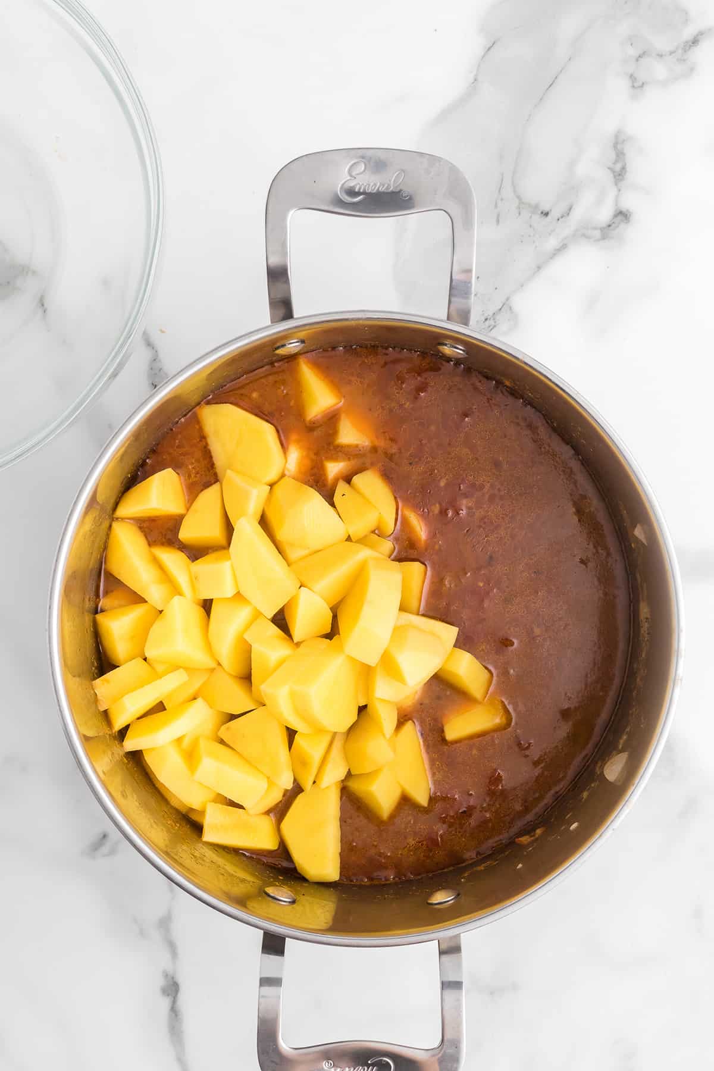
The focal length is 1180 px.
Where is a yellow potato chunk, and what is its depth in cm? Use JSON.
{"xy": [370, 610], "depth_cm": 48.2}
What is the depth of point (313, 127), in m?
0.553
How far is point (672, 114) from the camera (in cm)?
56.3
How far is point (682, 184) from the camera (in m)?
0.563
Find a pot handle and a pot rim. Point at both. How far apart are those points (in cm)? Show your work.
Pot handle: pixel (370, 198), depth: about 47.3 cm
Pot rim: pixel (74, 729), depth: about 47.5 cm
Gap in the image plane: about 24.5 cm
Depth gap = 47.5 - 47.3 = 0.2 cm
Distance = sqrt(gap in the image plane^2 + depth gap^2) = sqrt(24.5^2 + 0.2^2) = 24.5 cm
